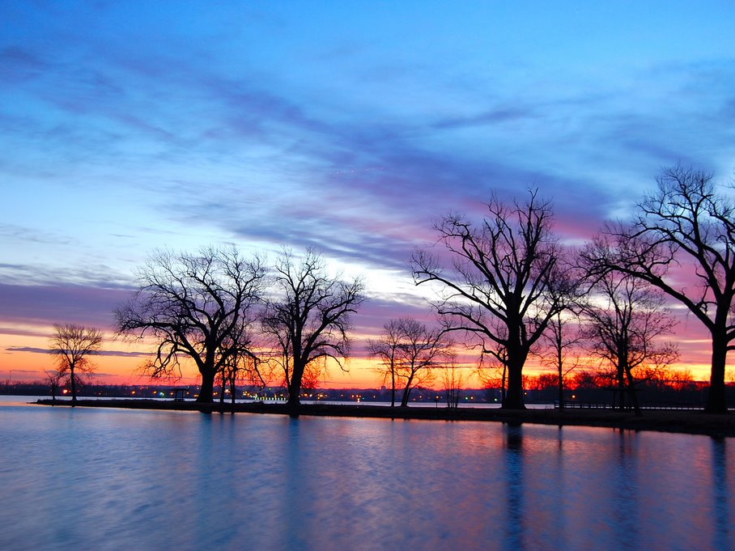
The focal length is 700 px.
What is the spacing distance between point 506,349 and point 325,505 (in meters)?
40.5

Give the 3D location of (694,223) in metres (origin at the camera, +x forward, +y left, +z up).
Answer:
(43.81, -20.42, 3.22)

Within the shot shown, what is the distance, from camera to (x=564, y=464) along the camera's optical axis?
2529cm

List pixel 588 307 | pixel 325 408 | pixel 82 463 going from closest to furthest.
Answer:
pixel 82 463 → pixel 588 307 → pixel 325 408

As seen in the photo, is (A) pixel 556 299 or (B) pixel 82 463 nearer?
(B) pixel 82 463

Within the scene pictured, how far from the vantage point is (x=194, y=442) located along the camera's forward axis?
32.7m

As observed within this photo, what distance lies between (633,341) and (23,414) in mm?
51588

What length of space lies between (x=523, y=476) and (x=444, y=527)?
8258 millimetres

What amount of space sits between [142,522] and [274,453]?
514 inches

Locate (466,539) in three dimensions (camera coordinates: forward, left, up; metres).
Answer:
(13.58, -1.92, -5.12)

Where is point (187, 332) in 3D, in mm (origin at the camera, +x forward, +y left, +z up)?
(71206, 18341, -5781)

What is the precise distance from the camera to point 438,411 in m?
57.6

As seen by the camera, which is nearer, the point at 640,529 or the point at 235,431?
the point at 640,529

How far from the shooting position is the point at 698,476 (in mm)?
21872

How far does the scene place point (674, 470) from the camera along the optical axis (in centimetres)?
2320

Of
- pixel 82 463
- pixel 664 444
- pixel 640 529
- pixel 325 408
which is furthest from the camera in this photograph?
pixel 325 408

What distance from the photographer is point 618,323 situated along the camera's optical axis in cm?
5383

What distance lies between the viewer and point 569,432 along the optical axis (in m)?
41.6

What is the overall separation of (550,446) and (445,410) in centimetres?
2602

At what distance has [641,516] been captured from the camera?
51.8 ft

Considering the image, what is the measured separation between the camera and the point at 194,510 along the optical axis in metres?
16.4

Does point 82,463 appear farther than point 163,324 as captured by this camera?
No

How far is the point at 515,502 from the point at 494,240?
40.1 metres
